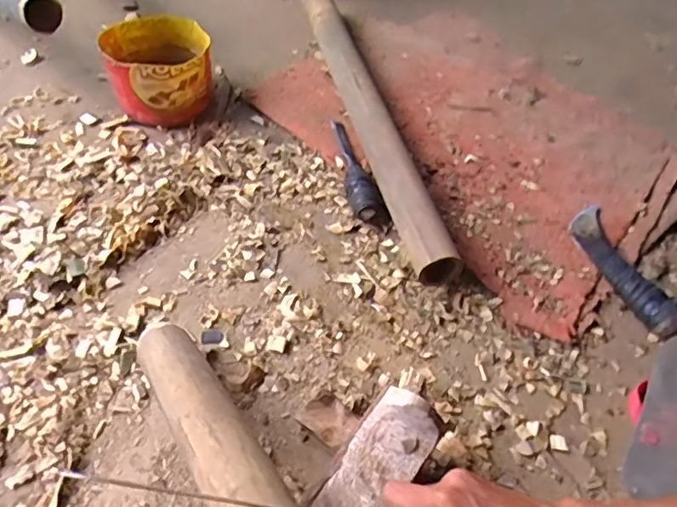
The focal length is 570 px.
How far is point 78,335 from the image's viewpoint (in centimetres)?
64.3

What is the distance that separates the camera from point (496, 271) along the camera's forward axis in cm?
71.3

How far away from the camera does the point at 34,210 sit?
0.733m

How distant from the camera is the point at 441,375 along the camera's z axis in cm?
64.0

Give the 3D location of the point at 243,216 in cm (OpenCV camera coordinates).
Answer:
(-12.6, -4.9, 76.2)

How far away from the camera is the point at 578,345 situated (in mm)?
657

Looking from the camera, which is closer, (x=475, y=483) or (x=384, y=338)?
(x=475, y=483)

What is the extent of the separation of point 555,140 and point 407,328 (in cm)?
38.1

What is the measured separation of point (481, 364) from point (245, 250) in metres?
0.317

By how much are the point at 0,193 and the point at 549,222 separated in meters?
0.726

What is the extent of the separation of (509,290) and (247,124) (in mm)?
458

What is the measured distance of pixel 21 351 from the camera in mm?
626

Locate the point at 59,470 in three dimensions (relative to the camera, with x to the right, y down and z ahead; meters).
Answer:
(-0.272, 0.211, 0.558)

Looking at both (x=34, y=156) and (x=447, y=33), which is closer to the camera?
(x=34, y=156)

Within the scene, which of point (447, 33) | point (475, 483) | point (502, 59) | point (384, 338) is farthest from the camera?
point (447, 33)

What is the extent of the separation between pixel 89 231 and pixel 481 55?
75.7cm

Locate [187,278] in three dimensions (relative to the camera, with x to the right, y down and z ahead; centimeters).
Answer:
(-18.4, 3.1, 70.0)

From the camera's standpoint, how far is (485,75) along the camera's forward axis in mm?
965

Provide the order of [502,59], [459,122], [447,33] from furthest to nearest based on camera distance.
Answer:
[447,33]
[502,59]
[459,122]

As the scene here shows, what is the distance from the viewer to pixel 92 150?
80.2 cm

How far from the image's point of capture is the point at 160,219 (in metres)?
0.735

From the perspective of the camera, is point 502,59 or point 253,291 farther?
point 502,59

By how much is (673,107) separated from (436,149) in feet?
1.269
